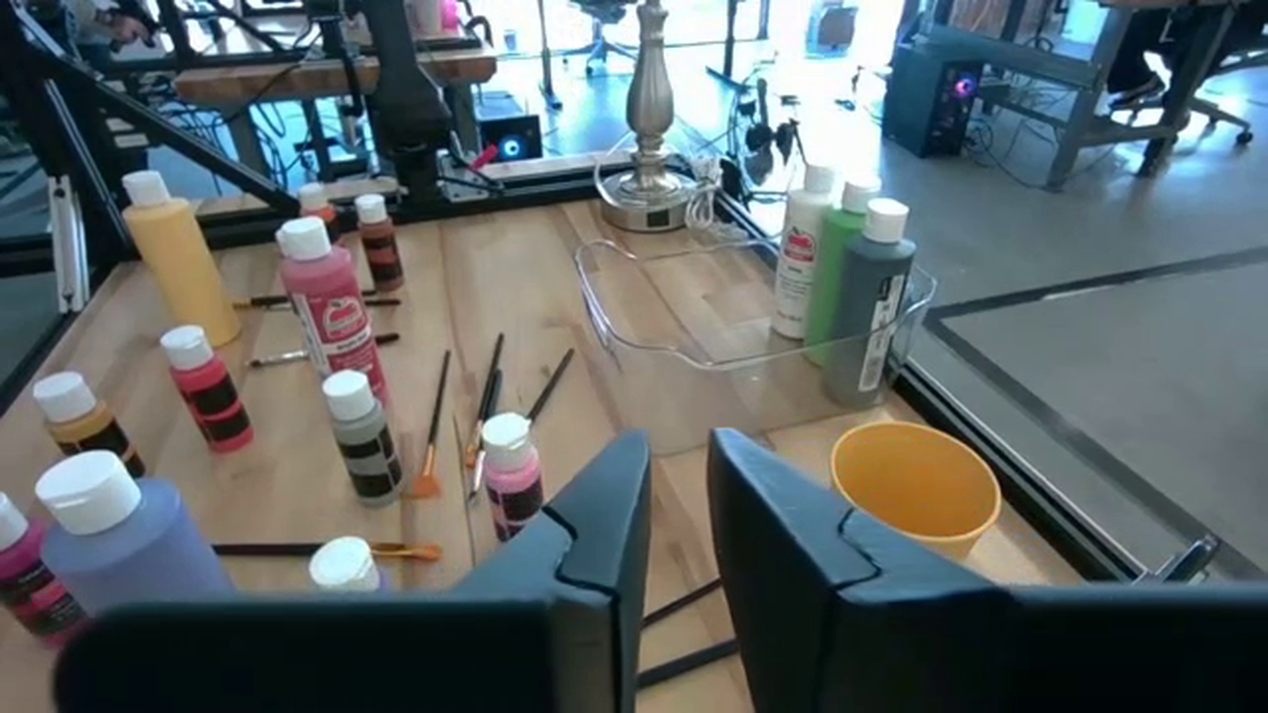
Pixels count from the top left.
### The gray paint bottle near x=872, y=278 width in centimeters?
about 4.3 cm

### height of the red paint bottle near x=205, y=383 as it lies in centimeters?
about 9.9 cm

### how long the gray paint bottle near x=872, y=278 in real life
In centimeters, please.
about 16.0 cm

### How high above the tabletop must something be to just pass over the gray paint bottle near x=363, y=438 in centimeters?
about 10.1 cm

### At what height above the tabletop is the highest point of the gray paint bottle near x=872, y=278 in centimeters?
about 15.9 cm

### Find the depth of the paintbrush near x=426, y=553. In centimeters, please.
about 41.2 cm

